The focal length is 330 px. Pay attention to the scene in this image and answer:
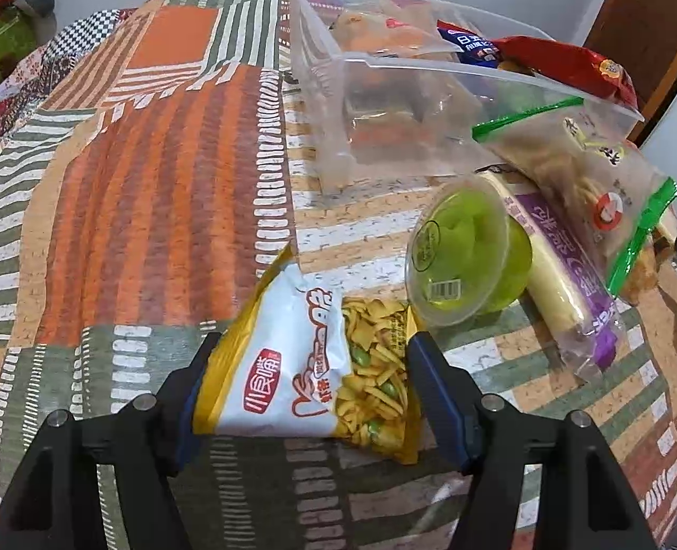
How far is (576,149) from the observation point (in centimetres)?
10.4

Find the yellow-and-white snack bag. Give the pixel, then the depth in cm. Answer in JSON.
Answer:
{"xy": [315, 362], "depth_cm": 9.7}

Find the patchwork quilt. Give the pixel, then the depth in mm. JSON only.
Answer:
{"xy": [151, 209], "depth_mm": 145}

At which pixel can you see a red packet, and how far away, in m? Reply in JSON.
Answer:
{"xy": [570, 65], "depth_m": 0.139}

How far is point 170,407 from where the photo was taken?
2.85 inches

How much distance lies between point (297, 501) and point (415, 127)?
164mm

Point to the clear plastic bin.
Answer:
(374, 87)

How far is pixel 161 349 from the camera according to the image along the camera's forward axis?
4.65 inches

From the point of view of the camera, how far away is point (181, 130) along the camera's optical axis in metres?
0.169

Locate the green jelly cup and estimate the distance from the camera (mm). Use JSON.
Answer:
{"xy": [469, 256], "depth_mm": 105}

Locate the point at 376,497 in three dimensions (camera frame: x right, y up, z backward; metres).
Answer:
(0.015, -0.082, -0.099)

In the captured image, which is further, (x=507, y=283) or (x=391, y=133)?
(x=391, y=133)

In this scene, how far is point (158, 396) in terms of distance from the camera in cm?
7.6

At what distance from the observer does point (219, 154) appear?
6.45 inches

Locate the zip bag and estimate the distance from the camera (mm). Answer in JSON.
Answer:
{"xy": [580, 177], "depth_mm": 104}

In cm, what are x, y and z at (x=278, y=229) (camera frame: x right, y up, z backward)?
(-2.8, 2.1, -15.2)

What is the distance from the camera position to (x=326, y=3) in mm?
181

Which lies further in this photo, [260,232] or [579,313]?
[260,232]

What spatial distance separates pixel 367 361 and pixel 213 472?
7.3 centimetres

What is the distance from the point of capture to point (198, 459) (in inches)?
3.98

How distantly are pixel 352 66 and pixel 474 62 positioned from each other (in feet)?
0.540

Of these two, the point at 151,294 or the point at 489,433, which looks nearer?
the point at 489,433

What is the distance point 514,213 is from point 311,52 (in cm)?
12.5
